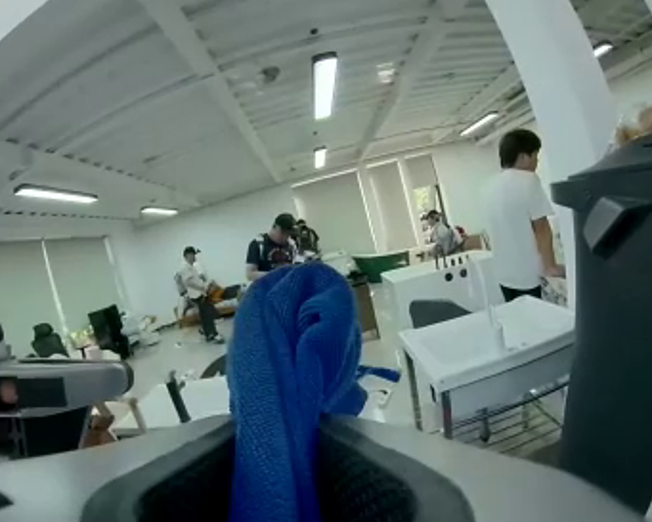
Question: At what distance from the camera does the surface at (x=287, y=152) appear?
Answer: approx. 4.80 meters

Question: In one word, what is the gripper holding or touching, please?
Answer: Cloth

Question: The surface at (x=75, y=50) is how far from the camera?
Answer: approx. 1.17 meters

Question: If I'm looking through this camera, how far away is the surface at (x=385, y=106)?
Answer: approx. 3.77 meters

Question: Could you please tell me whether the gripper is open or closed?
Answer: The gripper appears to be closed on something.

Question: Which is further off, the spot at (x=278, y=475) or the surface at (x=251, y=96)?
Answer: the surface at (x=251, y=96)

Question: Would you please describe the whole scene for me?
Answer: This is a bright, white-walled room with ceiling lights and tall windows covered by blinds, where several people are standing or working. A bunched blue cloth is in the foreground, with a white sink and a large dark bin to the right. Chairs, tables and other equipment are spread around the room.

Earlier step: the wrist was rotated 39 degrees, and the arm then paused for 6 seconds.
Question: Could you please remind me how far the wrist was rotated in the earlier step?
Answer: 39 degrees

